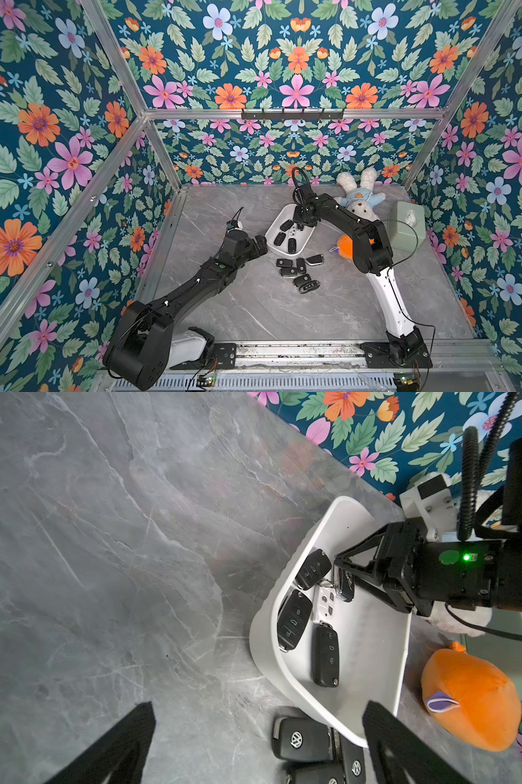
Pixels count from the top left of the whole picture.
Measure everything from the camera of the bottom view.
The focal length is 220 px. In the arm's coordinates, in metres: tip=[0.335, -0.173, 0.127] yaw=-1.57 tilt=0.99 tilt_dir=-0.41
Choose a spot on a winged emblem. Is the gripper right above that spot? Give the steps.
Winged emblem: pixel (346, 587)
Going straight down, the gripper lands at: (194, 702)
Offset right in the picture ≈ 0.179 m
Offset up in the picture ≈ 0.127 m
Picture right, in the arm's axes = (cos(yaw), sin(yaw)) = (cos(-1.57), sin(-1.57)) = (0.001, -1.000)
Picture up, in the arm's axes = (-sin(yaw), cos(yaw)) = (1.000, 0.001)
Move = offset right * picture right + offset up * picture up = 0.179 * (0.001, -1.000) + 0.127 * (1.000, 0.001) = (0.127, -0.179) m
New position = tip + move = (0.335, -0.173) + (0.127, -0.179) = (0.462, -0.352) m
Distance to move = sqrt(0.127^2 + (-0.179)^2) = 0.219 m
Lined up (within 0.02 m)? 0.219 >= 0.02, so no
